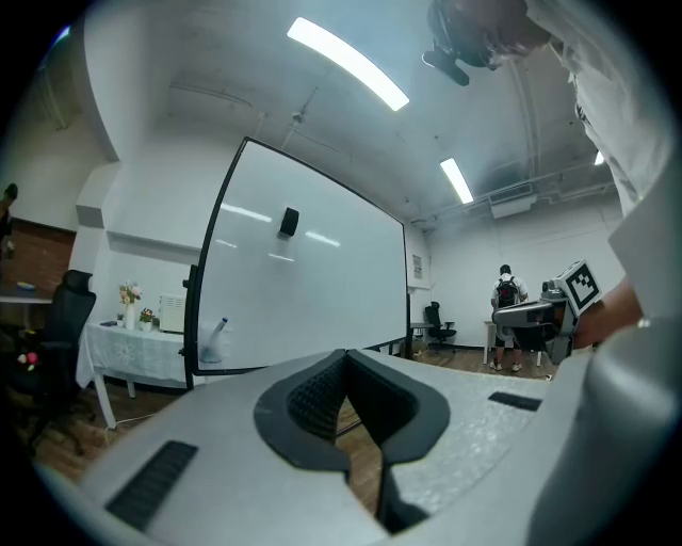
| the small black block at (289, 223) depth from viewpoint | 58.2 cm |
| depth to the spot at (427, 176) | 259.1 cm |
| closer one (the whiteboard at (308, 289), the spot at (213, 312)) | The spot at (213, 312) |
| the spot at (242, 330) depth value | 44.3 cm |
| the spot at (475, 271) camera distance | 311.4 cm |
